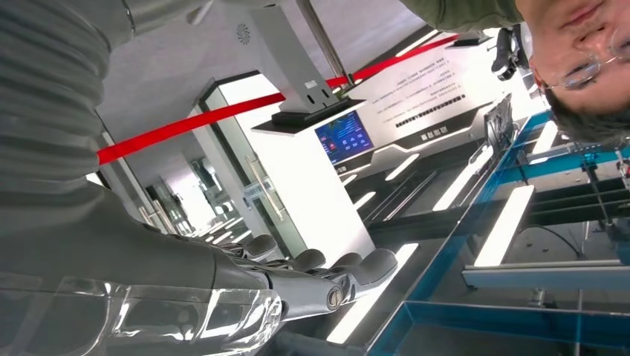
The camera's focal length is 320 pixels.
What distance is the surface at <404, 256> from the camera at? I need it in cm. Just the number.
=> 352.9
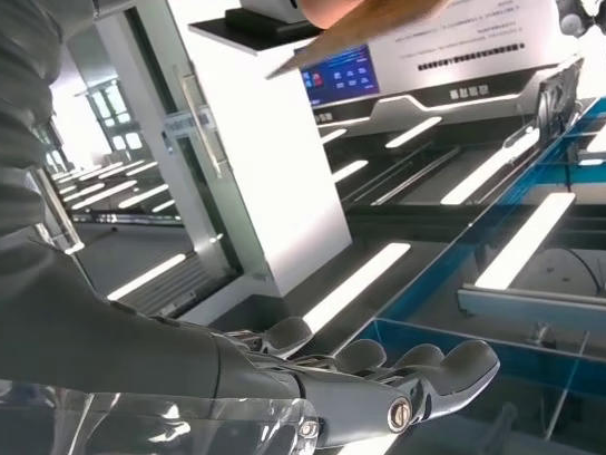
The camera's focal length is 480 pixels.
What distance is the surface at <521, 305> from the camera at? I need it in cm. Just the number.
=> 246.7
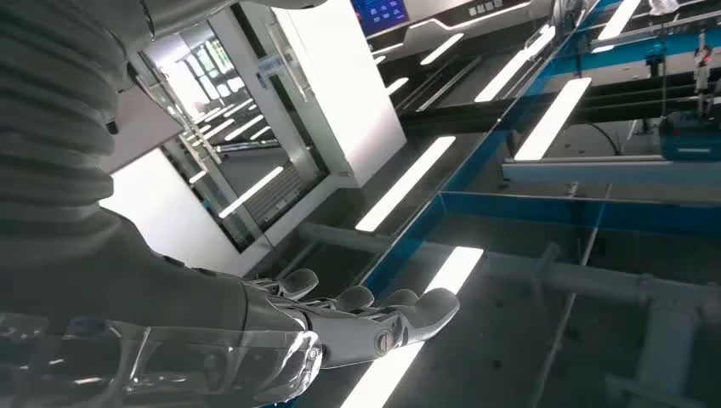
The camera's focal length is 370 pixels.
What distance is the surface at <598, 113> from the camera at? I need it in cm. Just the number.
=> 321.4
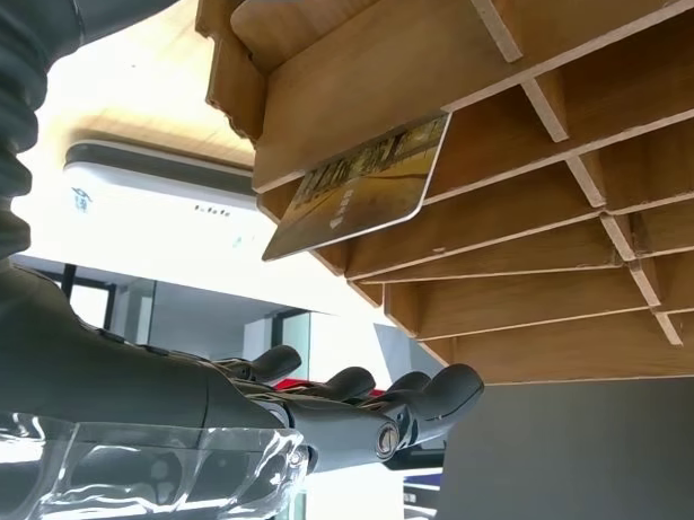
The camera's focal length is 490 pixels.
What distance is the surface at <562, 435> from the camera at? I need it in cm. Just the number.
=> 28.1
